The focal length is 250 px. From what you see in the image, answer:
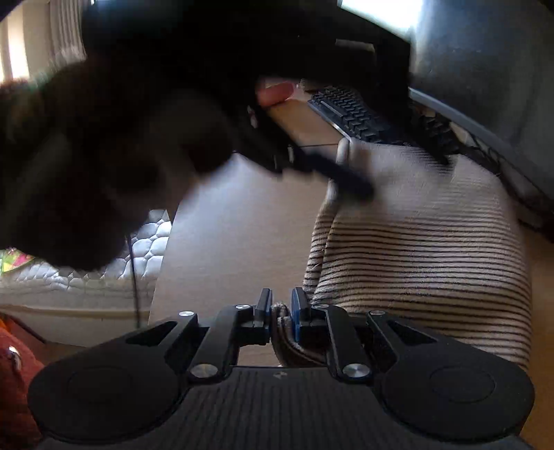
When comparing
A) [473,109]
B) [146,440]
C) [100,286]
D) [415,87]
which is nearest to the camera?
[146,440]

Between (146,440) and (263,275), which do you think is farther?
(263,275)

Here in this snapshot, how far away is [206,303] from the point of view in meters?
0.20

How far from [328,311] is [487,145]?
0.835 ft

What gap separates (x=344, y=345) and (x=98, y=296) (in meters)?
0.82

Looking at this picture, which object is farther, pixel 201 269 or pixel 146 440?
pixel 201 269

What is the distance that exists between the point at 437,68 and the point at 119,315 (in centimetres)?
94.9

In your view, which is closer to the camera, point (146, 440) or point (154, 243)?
point (146, 440)

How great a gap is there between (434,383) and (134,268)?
0.72m

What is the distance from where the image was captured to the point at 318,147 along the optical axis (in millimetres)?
386

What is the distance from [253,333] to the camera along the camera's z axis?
96 mm

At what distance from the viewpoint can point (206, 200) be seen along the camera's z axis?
12.17 inches

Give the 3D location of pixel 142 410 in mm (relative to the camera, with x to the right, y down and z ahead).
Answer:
(-27, 35, 39)

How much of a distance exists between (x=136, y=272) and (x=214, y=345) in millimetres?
660

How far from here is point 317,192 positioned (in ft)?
0.98

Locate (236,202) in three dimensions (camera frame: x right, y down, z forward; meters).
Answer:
(-0.049, -0.041, 0.300)

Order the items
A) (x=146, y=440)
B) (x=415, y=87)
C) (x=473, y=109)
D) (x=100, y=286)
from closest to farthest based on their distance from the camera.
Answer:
(x=146, y=440) < (x=473, y=109) < (x=415, y=87) < (x=100, y=286)

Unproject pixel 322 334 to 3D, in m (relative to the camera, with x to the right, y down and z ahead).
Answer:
(0.017, 0.037, 0.096)

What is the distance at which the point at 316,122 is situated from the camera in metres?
0.47

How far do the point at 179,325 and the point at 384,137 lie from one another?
13.72 inches

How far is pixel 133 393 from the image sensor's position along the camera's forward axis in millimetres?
43

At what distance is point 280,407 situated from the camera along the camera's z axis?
4.6 cm

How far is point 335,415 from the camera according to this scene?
4.3 centimetres
